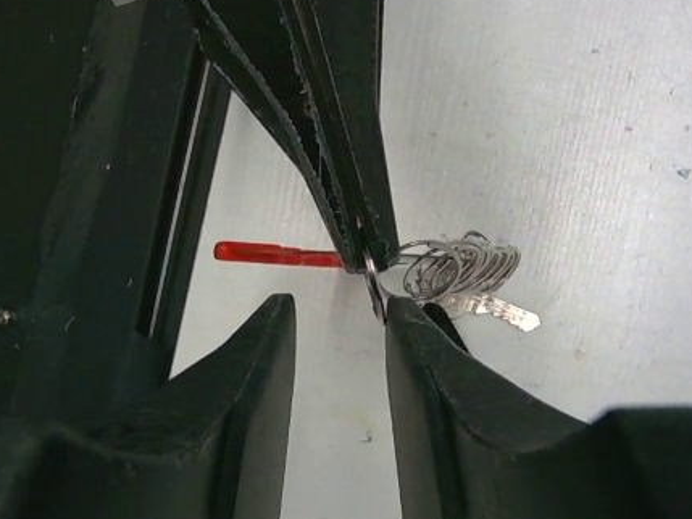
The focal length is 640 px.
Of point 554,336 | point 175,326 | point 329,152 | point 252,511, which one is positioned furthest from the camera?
point 175,326

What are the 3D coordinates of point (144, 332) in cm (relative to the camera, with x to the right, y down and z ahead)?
(-10.7, 3.9, 33.9)

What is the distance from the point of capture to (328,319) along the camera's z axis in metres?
0.315

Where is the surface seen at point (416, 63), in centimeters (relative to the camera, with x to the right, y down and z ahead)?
(3.5, -9.6, 30.8)

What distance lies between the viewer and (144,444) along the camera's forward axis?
6.9 cm

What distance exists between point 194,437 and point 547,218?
0.251m

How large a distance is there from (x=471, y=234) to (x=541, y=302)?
0.044 metres

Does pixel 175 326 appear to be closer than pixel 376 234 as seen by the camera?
No

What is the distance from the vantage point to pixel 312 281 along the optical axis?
0.317 metres

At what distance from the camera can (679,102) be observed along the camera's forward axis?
282 millimetres

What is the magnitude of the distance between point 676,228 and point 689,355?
57mm

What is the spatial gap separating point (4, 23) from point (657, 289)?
0.373 m

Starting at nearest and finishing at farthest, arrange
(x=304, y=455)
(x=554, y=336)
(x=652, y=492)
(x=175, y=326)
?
(x=652, y=492) → (x=554, y=336) → (x=304, y=455) → (x=175, y=326)

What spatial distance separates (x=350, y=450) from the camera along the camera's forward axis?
31.1 cm

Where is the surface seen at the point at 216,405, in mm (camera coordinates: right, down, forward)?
(-17, 19, 86)

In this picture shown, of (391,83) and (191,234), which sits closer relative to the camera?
(391,83)

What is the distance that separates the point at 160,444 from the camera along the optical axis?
69 millimetres

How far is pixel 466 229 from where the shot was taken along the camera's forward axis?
0.301 meters

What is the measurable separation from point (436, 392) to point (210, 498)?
38mm

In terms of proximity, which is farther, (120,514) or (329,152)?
(329,152)

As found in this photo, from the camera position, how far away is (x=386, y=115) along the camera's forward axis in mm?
310

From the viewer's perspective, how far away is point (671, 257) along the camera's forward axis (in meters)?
0.282

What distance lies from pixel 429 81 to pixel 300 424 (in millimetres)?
180
